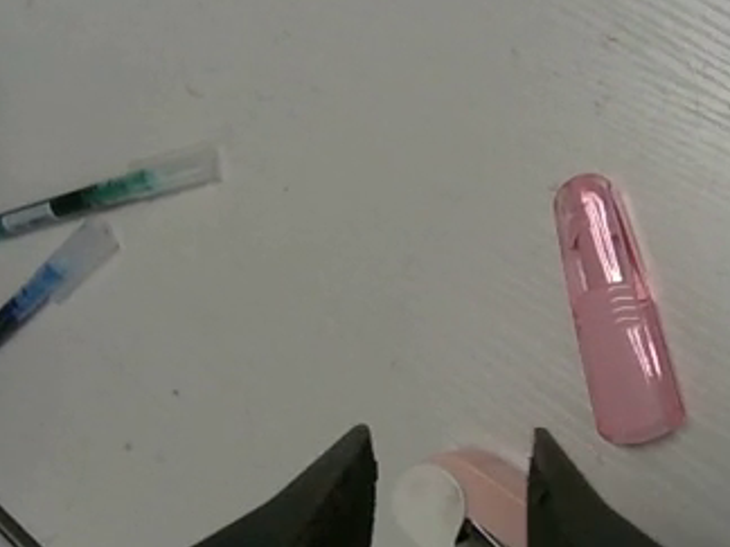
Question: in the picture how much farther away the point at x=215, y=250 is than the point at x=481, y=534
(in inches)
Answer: 3.4

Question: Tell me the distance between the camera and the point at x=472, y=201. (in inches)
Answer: 11.9

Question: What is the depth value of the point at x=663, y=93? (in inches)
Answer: 10.7

